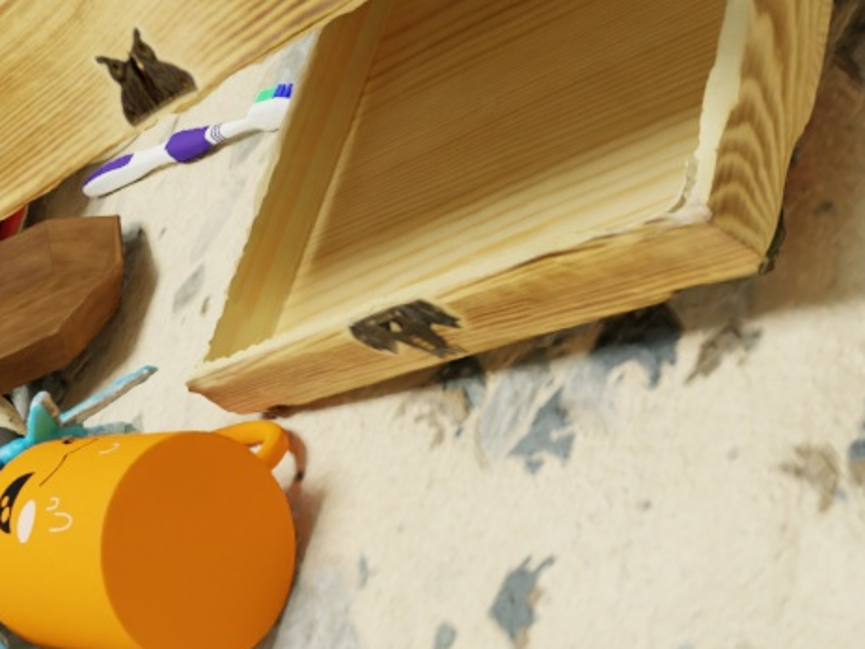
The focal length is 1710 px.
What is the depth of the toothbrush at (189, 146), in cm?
83.4
